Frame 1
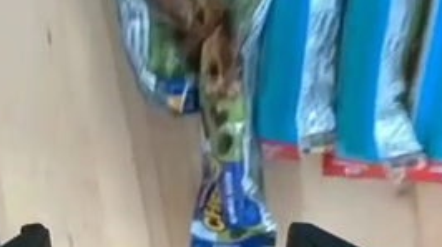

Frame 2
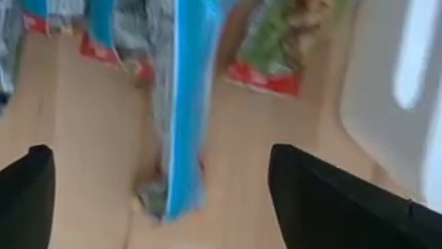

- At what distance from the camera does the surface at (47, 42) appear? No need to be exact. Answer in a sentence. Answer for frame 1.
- The surface at (47, 42) has a depth from the camera of 236 mm.
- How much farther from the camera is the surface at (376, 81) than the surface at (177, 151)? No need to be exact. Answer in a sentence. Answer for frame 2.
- The surface at (376, 81) is farther from the camera than the surface at (177, 151) by 43 mm.
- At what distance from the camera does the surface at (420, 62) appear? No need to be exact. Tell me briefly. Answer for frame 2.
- The surface at (420, 62) sits 234 mm from the camera.
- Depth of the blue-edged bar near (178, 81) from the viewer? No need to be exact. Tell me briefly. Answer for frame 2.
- The blue-edged bar near (178, 81) sits 183 mm from the camera.
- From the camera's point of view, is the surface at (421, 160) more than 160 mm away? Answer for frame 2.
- Yes.
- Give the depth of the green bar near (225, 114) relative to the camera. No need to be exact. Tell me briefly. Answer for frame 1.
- The depth of the green bar near (225, 114) is 205 mm.
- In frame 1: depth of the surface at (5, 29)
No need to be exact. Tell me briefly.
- The camera depth at the surface at (5, 29) is 235 mm.
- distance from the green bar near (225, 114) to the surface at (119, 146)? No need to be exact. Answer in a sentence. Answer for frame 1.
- From the green bar near (225, 114) to the surface at (119, 146) it is 58 mm.
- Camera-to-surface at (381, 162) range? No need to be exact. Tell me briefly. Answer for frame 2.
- The camera depth at the surface at (381, 162) is 240 mm.
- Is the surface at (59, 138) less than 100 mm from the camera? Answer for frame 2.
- No.
